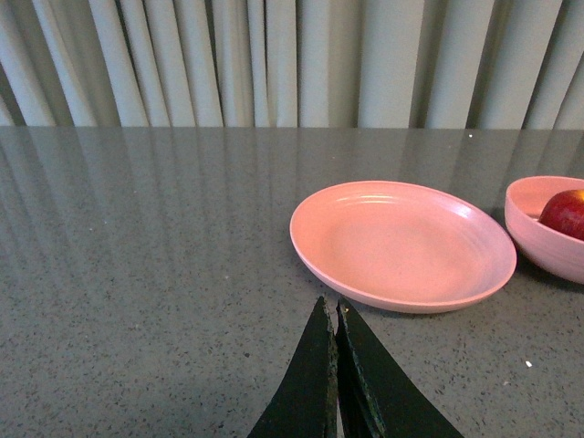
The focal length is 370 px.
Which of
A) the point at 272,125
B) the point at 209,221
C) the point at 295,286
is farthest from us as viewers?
the point at 272,125

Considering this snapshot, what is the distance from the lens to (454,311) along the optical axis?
27.8 centimetres

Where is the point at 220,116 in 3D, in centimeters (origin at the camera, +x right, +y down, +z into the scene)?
(-13.4, -20.3, 68.4)

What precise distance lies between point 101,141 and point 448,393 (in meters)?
0.64

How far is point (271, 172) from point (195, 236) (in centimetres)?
17.8

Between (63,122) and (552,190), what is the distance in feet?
2.66

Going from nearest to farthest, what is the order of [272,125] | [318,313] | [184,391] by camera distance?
1. [318,313]
2. [184,391]
3. [272,125]

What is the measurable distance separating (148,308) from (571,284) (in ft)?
1.15

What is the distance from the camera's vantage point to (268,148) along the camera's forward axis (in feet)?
1.97

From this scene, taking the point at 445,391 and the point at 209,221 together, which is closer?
the point at 445,391

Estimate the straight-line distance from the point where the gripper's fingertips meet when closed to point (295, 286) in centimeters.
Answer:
20.4

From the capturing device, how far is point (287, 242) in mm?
359

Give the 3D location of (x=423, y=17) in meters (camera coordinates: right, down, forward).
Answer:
(0.217, -0.340, 0.593)

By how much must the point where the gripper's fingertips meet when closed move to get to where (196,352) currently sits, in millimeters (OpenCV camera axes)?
(-73, 65, 144)

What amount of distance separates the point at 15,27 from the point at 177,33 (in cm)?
27.5

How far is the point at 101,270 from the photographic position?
322 millimetres

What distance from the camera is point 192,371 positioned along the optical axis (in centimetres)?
23.3

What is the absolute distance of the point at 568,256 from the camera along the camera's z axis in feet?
0.90

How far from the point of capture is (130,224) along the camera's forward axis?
1.280ft

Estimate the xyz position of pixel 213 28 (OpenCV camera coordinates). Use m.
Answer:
(-0.129, -0.324, 0.599)

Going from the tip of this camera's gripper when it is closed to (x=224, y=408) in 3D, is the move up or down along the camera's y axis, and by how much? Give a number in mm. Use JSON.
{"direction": "down", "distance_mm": 86}

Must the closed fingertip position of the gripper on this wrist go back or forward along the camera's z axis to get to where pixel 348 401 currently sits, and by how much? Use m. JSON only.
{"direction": "back", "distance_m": 0.024}

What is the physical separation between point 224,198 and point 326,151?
21.8 cm

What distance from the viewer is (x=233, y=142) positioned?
62.1 cm

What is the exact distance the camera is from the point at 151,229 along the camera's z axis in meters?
0.38

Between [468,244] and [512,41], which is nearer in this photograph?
[468,244]

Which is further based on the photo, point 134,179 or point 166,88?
point 166,88
